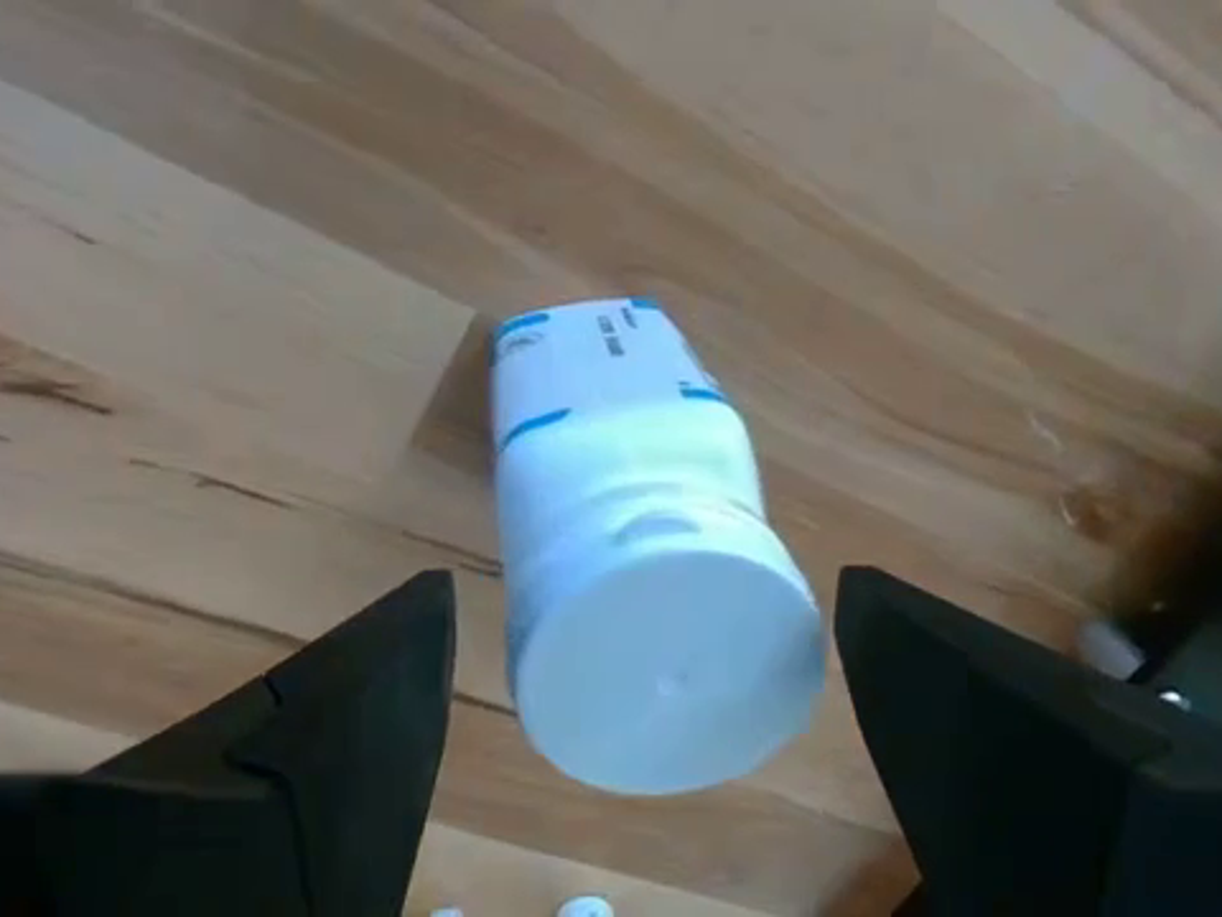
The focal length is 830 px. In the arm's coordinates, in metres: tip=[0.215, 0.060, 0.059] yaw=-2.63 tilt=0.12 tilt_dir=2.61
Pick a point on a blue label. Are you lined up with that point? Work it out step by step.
Blue label: pixel (538, 421)
Spot straight below the gripper: (664, 601)
Offset right in the image ≈ -0.016 m
Offset up in the image ≈ 0.017 m
Image right, in the arm's axes = (cos(yaw), sin(yaw)) = (cos(-2.63), sin(-2.63)) = (-0.872, -0.490)
Image up, in the arm's axes = (-sin(yaw), cos(yaw)) = (0.490, -0.872)
Move = offset right * image right + offset up * image up = -0.016 * (-0.872, -0.490) + 0.017 * (0.490, -0.872) = (0.022, -0.007) m
Goal = tip + move = (0.215, 0.060) + (0.022, -0.007) = (0.237, 0.053) m
Length of the move = sqrt(0.022^2 + (-0.007)^2) = 0.023 m
Lined up (within 0.02 m)? 0.023 >= 0.02, so no
